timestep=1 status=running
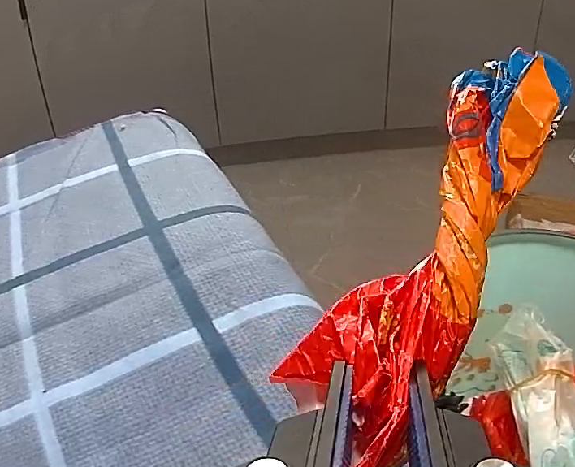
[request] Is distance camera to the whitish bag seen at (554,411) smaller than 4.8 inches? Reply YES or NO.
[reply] NO.
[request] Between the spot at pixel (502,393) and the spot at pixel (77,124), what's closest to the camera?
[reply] The spot at pixel (502,393) is nearer the lens.
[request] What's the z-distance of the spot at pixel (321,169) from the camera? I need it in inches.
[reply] It's roughly 50.9 inches from the lens.
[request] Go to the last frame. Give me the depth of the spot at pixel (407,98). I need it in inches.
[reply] 48.1 inches, roughly.
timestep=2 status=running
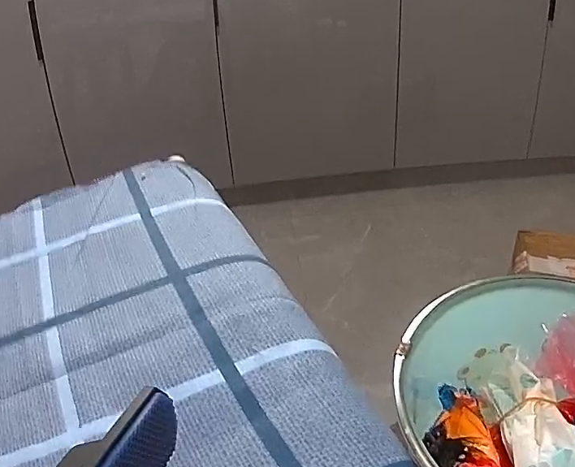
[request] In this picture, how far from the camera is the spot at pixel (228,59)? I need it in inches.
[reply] About 43.3 inches from the camera.
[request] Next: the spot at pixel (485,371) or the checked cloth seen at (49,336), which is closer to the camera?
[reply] The checked cloth seen at (49,336) is in front.
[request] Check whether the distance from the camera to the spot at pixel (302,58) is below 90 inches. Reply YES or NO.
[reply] YES.
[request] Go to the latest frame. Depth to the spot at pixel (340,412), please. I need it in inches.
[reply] It's roughly 10.3 inches from the lens.
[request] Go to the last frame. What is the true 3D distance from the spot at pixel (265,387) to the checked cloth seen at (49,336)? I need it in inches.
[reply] I get 6.7 inches.
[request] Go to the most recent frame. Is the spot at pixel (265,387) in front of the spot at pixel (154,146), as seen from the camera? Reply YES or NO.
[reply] YES.
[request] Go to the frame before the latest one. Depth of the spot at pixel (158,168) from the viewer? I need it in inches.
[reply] Roughly 16.0 inches from the viewpoint.
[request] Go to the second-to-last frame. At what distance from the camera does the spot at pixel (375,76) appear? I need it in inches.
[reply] Looks like 46.3 inches.
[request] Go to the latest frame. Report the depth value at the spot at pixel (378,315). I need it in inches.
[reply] Maybe 39.8 inches.
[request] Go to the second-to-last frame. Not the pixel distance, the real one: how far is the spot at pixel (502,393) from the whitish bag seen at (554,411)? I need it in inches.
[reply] They're about 1.9 inches apart.
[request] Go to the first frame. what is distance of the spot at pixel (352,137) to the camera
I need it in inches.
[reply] Roughly 50.8 inches from the viewpoint.
